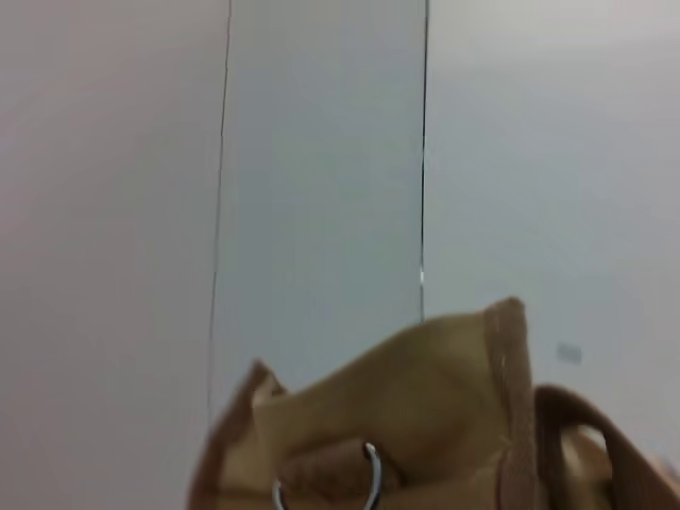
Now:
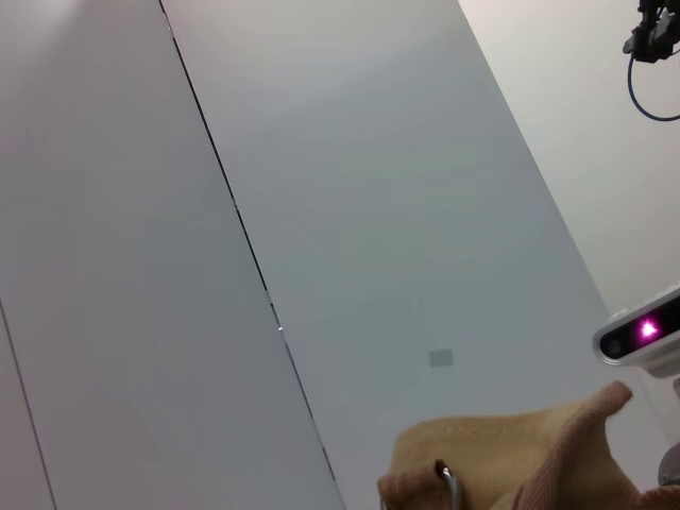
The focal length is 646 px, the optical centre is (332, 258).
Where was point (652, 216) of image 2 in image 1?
out of view
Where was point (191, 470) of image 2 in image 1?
[315, 348]
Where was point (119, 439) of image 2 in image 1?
[272, 296]
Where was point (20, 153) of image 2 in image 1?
[278, 16]
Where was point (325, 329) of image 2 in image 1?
[466, 279]
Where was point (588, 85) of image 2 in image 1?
out of view
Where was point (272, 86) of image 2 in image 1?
[511, 32]
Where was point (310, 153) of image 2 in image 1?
[522, 110]
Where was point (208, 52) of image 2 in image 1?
out of view
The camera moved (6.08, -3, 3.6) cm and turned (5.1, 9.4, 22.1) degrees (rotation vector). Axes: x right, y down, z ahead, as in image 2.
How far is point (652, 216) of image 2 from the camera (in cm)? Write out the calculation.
In image 1: out of view, so can't triangulate
Depth ~ 132.4 cm
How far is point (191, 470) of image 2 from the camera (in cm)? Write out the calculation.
In image 1: (315, 348)
Lens distortion: small
With the camera's turn undone = (315, 348) rotated by (-5.1, -9.4, -22.1) degrees = (257, 428)
Shift in x = 257 - 191 = 66 px
Pixels from centre = 257 - 332 = -75 px
Depth = (focal length * move right - pixels from centre * move ahead) / shift = (646 * 6.08 - (-75) * 3.6) / 66 = (3927.68 - (-270)) / 66 = 4197.68 / 66 = 63.6 cm
